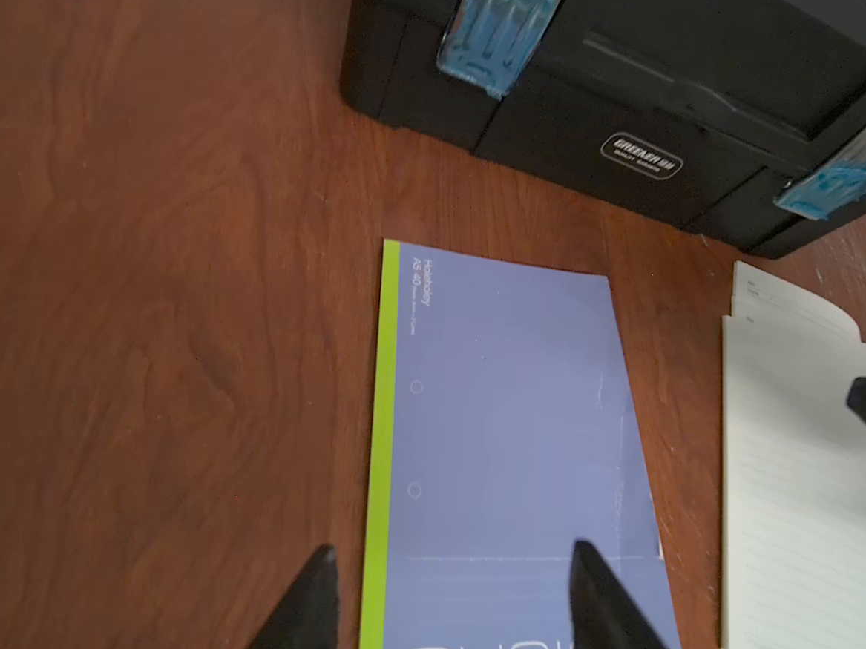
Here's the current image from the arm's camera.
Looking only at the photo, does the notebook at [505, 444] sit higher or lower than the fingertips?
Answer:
Higher
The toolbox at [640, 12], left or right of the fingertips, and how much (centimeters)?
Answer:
Right: 9.3 cm
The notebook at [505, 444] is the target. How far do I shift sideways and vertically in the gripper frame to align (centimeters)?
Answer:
Right: 2.5 cm / down: 10.8 cm
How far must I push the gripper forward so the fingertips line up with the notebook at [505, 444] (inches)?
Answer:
About 5.5 in
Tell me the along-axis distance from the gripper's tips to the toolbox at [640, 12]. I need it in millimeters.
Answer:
About 224 mm
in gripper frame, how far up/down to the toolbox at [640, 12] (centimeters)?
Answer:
Up: 8.6 cm
